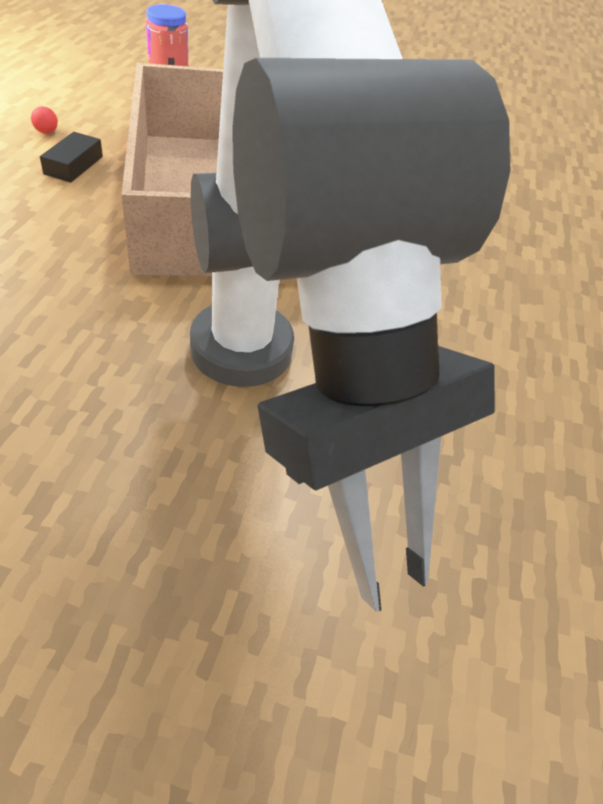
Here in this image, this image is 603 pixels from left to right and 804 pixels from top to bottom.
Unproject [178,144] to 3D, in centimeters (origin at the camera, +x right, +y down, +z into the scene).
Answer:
(-21.6, -45.1, 108.4)

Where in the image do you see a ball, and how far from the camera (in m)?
(44, 119), 1.029 m

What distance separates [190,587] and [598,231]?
0.919 metres

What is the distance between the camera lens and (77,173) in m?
0.977

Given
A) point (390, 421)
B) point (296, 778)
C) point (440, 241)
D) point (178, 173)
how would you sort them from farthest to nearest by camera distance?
point (178, 173) → point (296, 778) → point (390, 421) → point (440, 241)

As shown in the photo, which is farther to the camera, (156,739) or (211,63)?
(211,63)

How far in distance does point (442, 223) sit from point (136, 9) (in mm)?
1575

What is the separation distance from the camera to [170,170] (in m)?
1.024

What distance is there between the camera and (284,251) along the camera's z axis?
0.871ft

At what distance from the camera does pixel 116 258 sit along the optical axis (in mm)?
860

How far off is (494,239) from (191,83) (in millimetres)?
566

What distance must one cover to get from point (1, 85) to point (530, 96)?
1.132 metres

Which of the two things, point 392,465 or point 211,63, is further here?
point 211,63

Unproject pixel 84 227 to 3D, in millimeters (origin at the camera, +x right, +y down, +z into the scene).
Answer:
(-316, -254, 899)

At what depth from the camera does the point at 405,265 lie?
28.6 cm

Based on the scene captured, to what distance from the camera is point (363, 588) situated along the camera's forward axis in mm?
389

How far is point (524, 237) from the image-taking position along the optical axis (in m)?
1.023

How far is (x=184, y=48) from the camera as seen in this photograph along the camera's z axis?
1.118 metres
